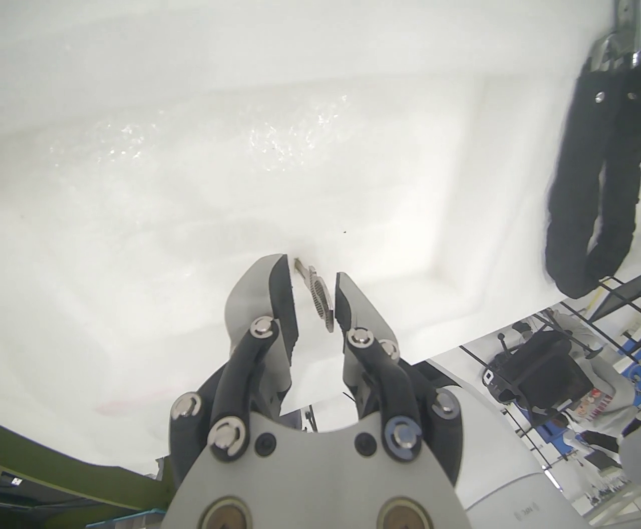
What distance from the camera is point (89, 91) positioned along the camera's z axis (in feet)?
0.294

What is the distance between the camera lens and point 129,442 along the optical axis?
0.742 feet

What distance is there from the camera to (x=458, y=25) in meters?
0.104

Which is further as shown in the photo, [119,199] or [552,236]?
[552,236]

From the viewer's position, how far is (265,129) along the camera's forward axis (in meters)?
0.111

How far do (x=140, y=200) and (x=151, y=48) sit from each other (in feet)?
0.210

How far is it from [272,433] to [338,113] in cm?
13.2

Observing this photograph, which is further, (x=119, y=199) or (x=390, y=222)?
(x=390, y=222)

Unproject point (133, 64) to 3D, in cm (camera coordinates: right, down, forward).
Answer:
(-7.3, -8.4, 8.9)

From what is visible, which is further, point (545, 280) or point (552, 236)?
point (545, 280)

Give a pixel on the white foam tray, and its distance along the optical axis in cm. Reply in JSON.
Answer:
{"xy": [199, 200], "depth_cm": 12.2}

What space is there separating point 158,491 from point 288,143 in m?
0.631

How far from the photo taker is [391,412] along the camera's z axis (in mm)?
64

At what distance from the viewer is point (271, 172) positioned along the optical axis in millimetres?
122

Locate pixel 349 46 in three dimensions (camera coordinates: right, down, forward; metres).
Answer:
(0.016, -0.099, 0.100)

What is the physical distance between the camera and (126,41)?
0.276 feet

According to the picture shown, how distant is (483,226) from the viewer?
184mm

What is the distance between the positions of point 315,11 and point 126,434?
1.123 feet

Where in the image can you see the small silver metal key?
(320, 296)
